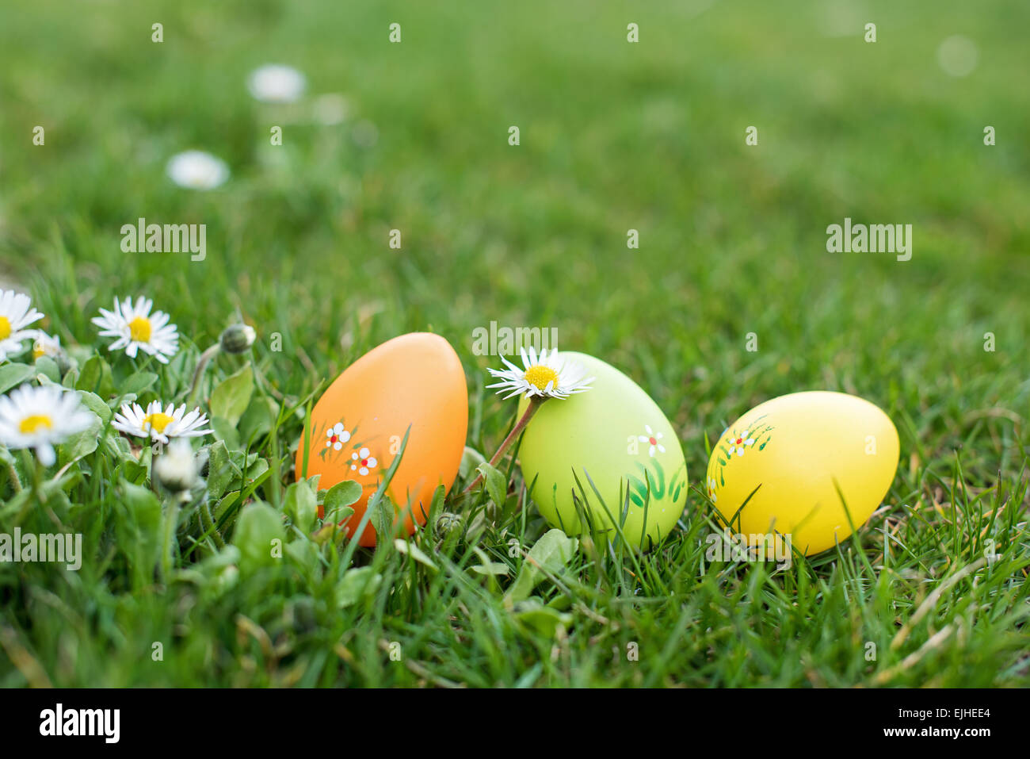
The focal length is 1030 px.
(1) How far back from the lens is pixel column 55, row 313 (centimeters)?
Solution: 32.7 cm
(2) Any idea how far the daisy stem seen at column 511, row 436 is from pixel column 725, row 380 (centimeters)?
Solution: 10.9 cm
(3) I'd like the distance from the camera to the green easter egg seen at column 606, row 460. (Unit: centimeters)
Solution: 26.4 cm
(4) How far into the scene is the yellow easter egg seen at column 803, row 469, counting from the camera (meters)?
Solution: 0.266 m
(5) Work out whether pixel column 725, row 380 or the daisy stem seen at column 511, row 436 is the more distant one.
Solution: Pixel column 725, row 380
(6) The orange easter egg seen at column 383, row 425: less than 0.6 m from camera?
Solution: Yep
